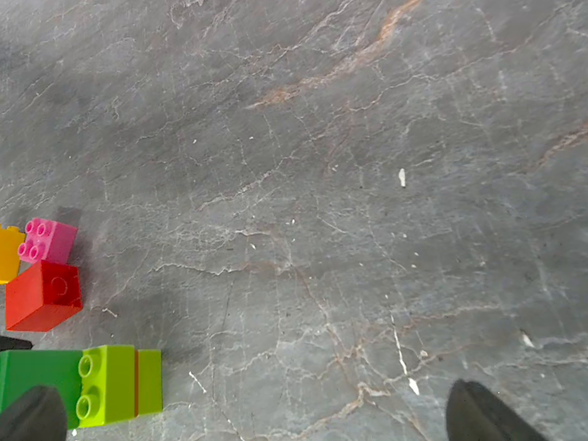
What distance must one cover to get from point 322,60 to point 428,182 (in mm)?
99

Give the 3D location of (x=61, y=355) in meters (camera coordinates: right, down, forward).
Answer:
(-0.109, 0.058, 0.189)

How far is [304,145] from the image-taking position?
0.800 feet

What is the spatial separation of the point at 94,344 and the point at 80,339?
15mm

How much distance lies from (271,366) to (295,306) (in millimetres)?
31

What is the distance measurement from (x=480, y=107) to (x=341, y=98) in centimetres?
7.3

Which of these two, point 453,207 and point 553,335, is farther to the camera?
point 453,207

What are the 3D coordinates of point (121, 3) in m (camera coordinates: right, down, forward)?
(-0.165, -0.194, 0.361)

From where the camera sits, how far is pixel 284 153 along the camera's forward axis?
0.816 ft

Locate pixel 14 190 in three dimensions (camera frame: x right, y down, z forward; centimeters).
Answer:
(-26.3, -2.7, 36.2)

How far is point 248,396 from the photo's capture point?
22.5 cm

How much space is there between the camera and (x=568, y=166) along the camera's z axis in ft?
0.617

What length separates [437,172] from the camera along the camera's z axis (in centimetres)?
21.0

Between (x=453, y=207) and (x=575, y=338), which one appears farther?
(x=453, y=207)

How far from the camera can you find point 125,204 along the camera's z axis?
29.6cm

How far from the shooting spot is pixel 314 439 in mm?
207

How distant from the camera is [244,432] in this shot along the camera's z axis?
0.222 metres

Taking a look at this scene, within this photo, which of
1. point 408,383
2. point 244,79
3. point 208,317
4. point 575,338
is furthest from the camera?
point 244,79

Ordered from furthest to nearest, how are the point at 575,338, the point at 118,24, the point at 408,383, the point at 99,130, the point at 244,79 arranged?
the point at 118,24 → the point at 99,130 → the point at 244,79 → the point at 408,383 → the point at 575,338

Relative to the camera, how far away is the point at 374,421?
0.199m

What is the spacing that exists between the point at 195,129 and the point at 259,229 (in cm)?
9.1

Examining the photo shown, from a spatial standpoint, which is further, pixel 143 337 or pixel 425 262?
pixel 143 337

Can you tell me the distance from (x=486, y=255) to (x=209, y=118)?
18.6 cm
